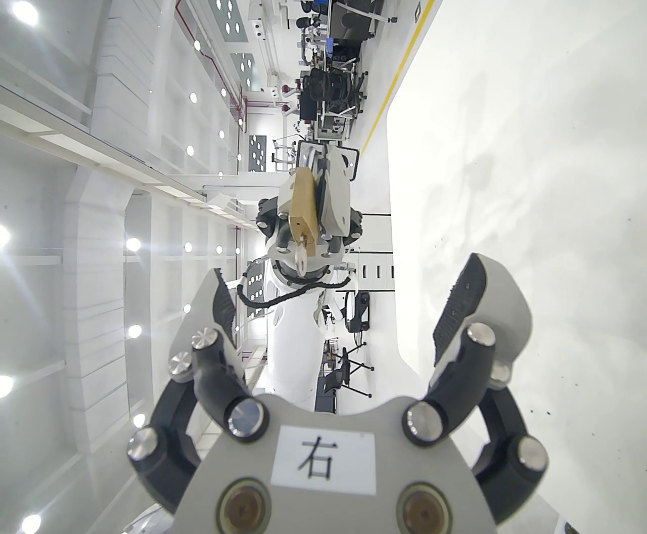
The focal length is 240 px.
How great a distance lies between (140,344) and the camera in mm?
3668

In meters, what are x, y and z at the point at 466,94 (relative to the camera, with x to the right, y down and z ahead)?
(0.175, -0.196, 0.291)

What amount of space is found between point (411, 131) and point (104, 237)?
4130 millimetres

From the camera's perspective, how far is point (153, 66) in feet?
12.538

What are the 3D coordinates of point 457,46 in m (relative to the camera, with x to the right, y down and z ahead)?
(0.173, -0.269, 0.301)

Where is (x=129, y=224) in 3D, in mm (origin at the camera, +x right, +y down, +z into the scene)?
(-3085, -426, 3632)

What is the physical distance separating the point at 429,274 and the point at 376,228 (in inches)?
85.31

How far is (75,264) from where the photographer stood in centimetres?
271.2

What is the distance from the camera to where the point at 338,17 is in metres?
3.096

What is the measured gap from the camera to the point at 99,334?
2.971 metres

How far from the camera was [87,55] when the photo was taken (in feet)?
9.387

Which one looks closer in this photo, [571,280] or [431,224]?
[571,280]

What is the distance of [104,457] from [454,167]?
16.438 ft

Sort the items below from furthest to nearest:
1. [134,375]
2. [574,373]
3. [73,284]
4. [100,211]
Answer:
[134,375] → [100,211] → [73,284] → [574,373]

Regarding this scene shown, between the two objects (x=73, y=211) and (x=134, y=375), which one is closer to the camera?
(x=73, y=211)

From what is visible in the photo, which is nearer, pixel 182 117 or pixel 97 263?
pixel 97 263

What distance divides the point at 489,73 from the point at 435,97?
0.126m

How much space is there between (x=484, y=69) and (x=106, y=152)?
12.876 feet

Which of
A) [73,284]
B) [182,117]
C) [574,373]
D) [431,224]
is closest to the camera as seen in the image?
[574,373]

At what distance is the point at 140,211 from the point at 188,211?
44.68 inches

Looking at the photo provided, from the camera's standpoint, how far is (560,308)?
0.184 m

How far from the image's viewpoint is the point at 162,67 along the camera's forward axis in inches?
154.37

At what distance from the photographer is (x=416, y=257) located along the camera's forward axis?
45.9cm
